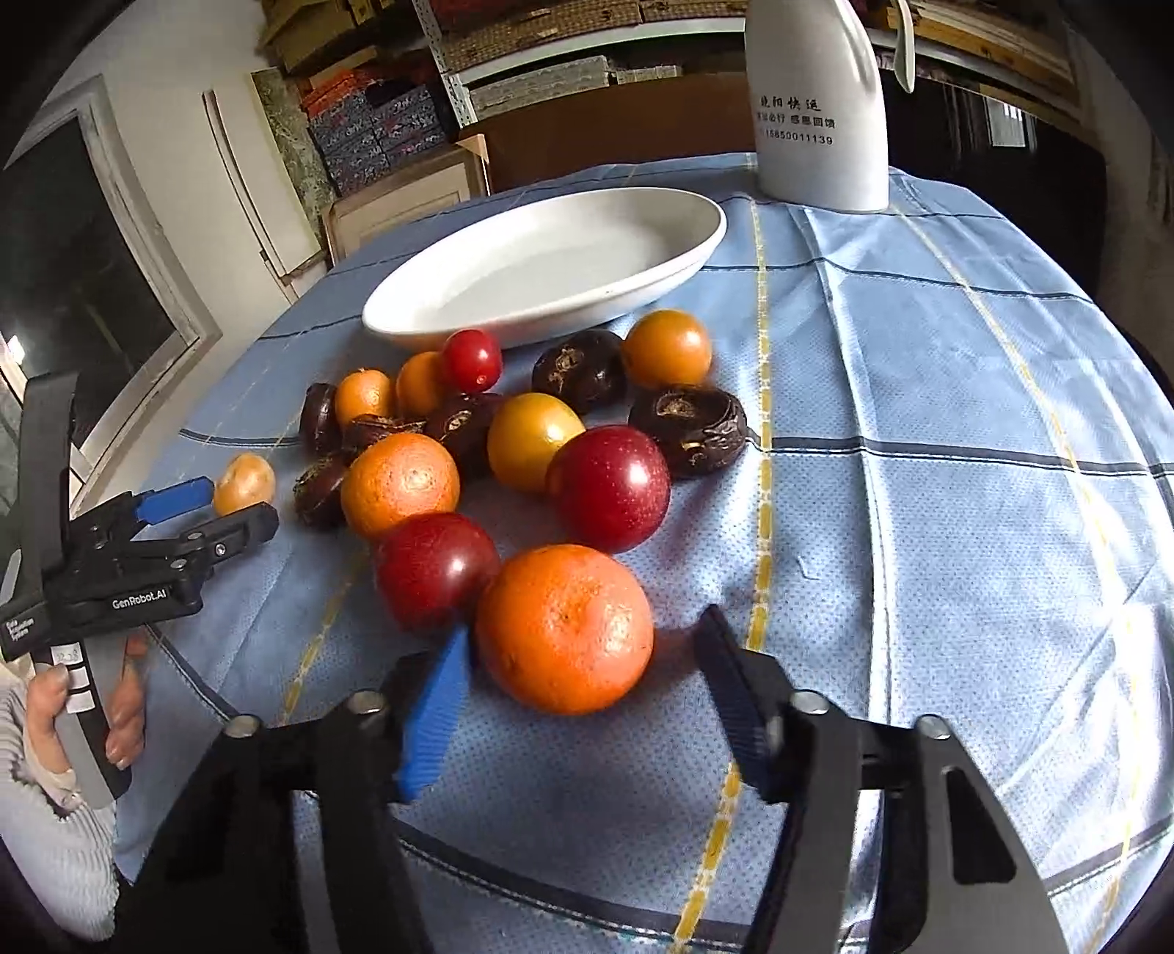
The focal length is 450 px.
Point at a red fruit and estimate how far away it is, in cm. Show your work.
Position in the image: (609, 475)
Endpoints: (583, 432), (641, 542)
Size in pixels = √((641 - 583)² + (542 - 432)²) = 124 px
True size ≈ 3.7 cm
Depth = focal length · true size / size in pixels = 450 · 3.7 / 124 = 13.4 cm
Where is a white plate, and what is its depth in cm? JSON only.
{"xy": [544, 269], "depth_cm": 30.7}
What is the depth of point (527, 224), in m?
0.354
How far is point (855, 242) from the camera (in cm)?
25.9
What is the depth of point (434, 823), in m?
0.101
